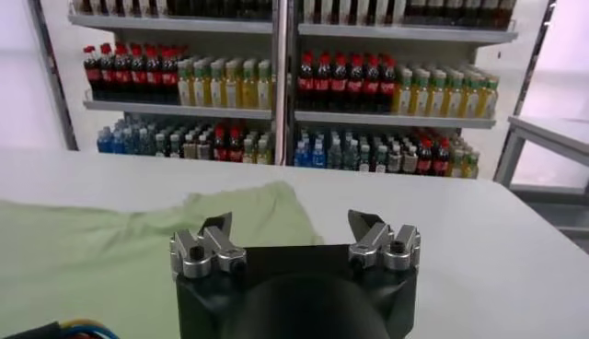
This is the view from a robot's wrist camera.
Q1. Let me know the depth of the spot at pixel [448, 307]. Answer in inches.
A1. Approximately 11.9 inches.

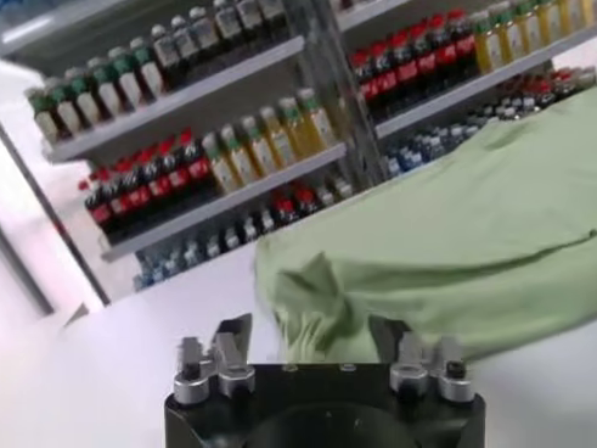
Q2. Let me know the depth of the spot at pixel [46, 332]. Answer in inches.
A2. Approximately 21.8 inches.

